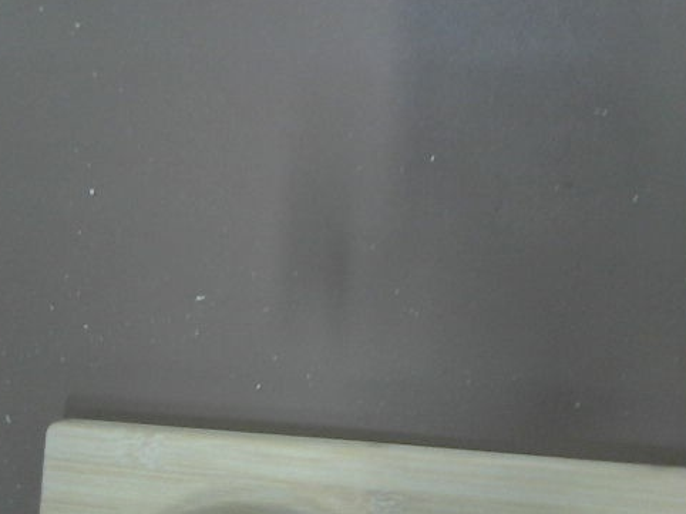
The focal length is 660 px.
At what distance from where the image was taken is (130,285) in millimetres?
334

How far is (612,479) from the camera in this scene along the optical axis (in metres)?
0.268

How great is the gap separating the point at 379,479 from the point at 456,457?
0.035 metres

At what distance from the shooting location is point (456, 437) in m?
0.295

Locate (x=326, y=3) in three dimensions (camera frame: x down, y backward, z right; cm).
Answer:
(-12.5, -32.3, -0.8)

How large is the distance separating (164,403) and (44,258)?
0.099 metres

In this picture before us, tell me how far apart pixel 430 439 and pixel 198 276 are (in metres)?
0.135

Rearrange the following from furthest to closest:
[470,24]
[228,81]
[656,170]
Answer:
[228,81]
[470,24]
[656,170]

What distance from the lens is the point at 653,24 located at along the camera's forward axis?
29.0 centimetres

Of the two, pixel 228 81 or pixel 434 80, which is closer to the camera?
pixel 434 80

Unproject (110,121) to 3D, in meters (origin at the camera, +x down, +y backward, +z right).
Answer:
(-0.070, -0.343, -0.120)

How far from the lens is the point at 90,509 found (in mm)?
311

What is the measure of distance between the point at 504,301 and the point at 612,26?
0.135m

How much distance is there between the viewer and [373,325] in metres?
0.307

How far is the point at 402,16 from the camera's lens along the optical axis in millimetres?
315

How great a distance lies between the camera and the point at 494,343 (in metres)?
0.295

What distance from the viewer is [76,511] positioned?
0.312 m

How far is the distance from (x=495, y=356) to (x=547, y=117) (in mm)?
112

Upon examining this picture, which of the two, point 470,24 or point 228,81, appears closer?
point 470,24

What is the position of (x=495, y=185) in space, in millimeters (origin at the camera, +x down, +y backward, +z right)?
(-33, -300, 70)

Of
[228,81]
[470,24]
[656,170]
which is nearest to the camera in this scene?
[656,170]

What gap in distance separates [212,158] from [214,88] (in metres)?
0.036

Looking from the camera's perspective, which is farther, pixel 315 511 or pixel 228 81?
pixel 228 81
